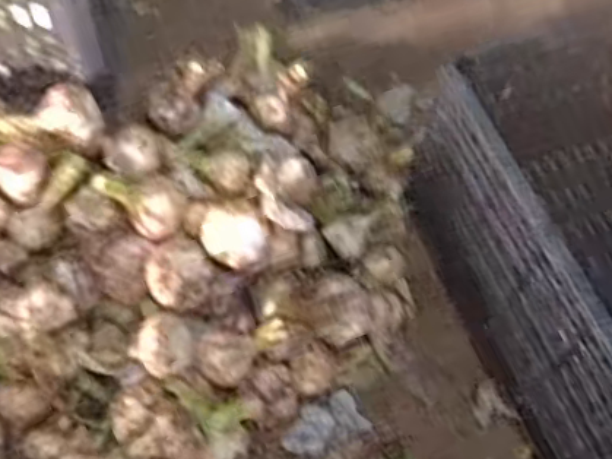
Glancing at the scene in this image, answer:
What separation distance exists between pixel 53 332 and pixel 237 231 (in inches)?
7.27

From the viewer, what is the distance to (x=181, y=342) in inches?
28.39

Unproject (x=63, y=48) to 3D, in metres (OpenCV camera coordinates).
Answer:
(-0.209, -0.155, 0.691)

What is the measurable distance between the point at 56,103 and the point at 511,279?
0.436 m

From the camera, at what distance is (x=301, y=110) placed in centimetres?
83.8

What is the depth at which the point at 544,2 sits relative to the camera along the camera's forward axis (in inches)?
34.98

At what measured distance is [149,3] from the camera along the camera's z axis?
830 mm

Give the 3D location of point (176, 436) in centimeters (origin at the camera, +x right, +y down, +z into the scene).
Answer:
(-11.0, 17.1, 68.0)

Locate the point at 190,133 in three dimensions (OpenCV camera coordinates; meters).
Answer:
(-0.117, -0.096, 0.808)

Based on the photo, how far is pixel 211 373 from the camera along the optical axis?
0.717 meters

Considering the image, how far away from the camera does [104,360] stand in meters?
0.728

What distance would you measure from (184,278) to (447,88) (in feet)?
0.928

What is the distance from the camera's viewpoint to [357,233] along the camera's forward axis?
0.809 m

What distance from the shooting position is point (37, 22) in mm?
673

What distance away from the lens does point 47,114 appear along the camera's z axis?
0.714 metres
